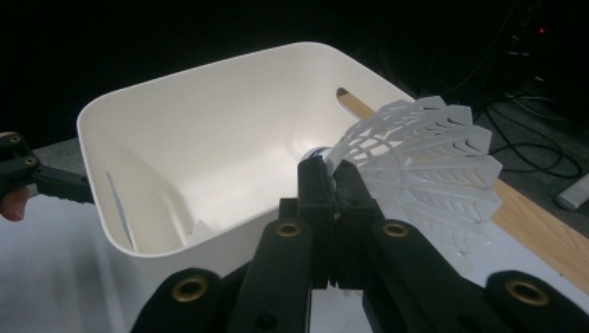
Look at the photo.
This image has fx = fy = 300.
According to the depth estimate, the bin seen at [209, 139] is 0.356 meters from the camera.
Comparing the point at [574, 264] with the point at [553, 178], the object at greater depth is the point at [553, 178].
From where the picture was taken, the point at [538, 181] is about 1.260 meters away.
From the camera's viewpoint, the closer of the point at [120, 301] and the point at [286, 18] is the point at [120, 301].
